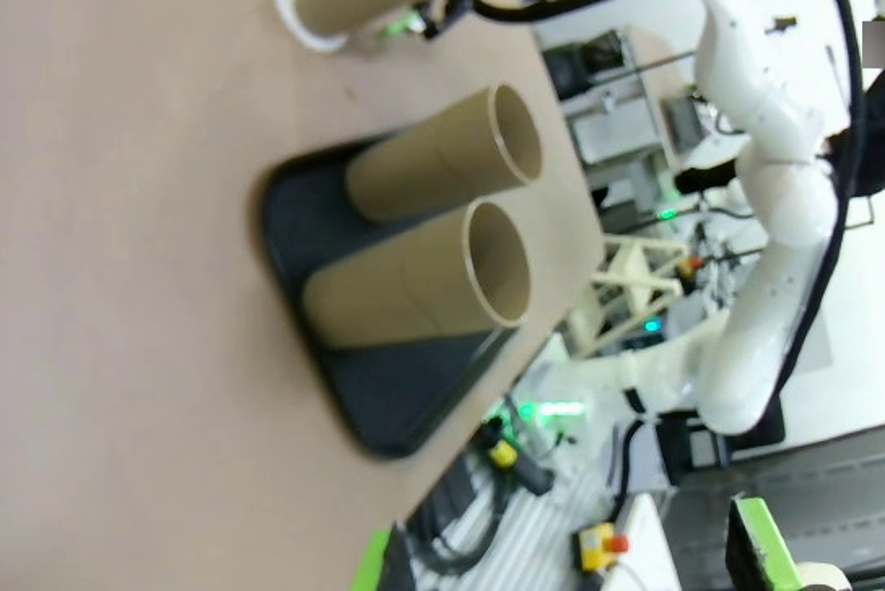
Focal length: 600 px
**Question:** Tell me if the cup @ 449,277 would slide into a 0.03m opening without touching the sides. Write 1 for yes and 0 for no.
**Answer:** 0

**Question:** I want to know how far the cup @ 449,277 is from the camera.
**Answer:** 0.355m

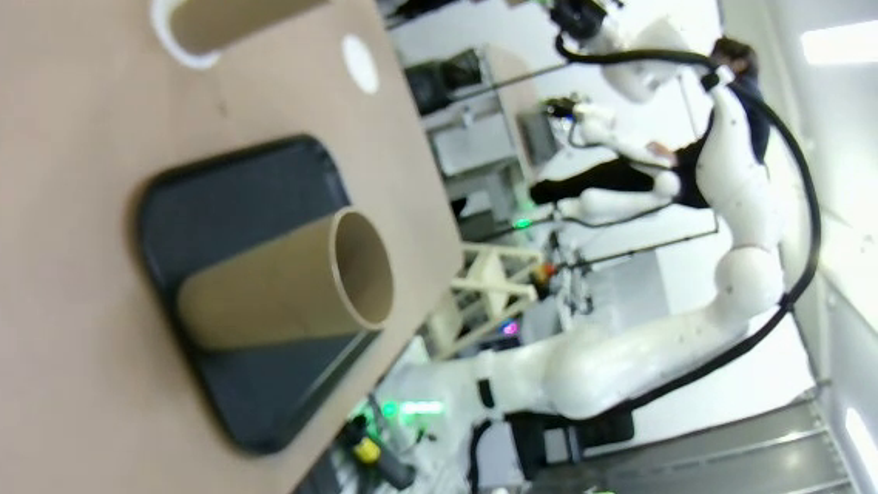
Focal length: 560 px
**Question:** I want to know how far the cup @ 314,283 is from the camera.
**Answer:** 0.355m

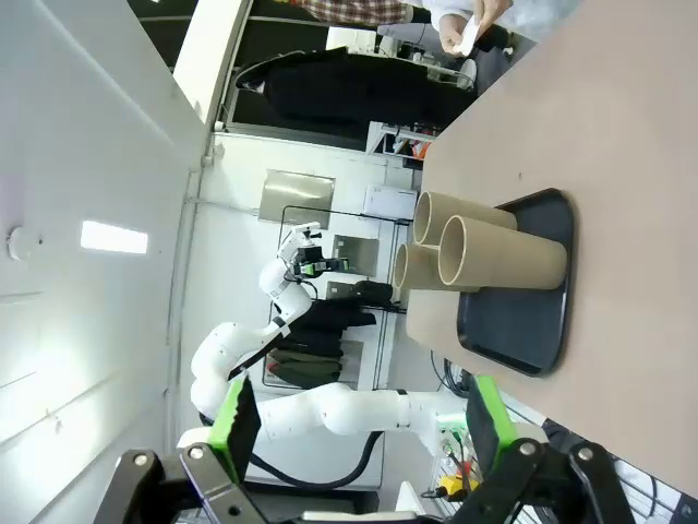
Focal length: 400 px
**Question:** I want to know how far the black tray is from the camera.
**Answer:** 0.581m

